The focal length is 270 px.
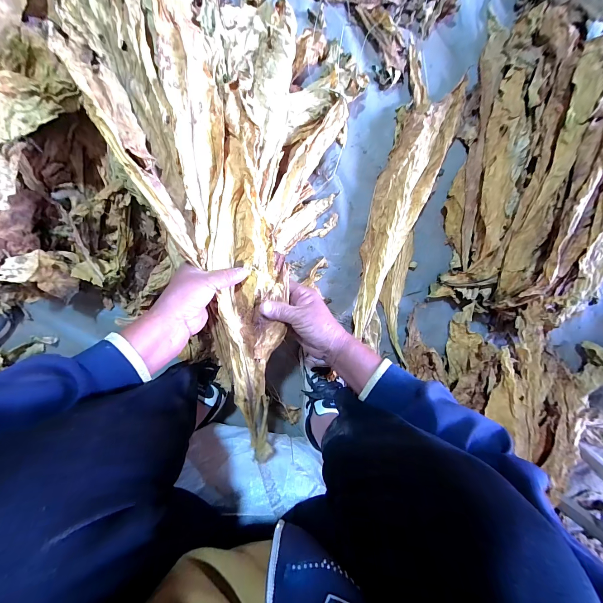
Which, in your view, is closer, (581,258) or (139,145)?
(139,145)

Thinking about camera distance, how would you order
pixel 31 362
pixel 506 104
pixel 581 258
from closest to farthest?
pixel 31 362, pixel 581 258, pixel 506 104

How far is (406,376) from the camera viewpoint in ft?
1.11

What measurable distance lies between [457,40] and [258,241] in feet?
1.83

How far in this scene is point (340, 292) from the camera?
1.825 feet

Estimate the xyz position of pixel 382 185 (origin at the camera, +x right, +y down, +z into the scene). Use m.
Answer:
(0.154, -0.219, 0.514)

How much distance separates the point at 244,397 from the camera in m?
0.38

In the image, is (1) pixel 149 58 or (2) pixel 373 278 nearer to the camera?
(1) pixel 149 58

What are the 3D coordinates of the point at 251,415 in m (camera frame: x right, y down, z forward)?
(-0.071, 0.161, 0.384)

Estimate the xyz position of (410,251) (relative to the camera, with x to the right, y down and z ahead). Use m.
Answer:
(0.216, -0.099, 0.538)

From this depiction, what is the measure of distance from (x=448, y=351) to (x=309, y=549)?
20.21 inches

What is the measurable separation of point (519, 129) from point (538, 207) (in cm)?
15.0

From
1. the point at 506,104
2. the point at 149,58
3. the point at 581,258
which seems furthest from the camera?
the point at 506,104

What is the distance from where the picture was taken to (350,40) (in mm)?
493

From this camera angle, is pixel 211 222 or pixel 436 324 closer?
pixel 211 222

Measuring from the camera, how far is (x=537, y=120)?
0.47 metres

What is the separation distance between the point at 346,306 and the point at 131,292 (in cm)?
41.5

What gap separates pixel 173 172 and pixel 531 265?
1.934ft

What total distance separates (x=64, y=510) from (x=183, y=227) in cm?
29.6

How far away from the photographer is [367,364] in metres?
0.34

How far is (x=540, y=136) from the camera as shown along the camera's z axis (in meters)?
0.46

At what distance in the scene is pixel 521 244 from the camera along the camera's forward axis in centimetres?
46.9

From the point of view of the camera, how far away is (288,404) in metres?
0.57
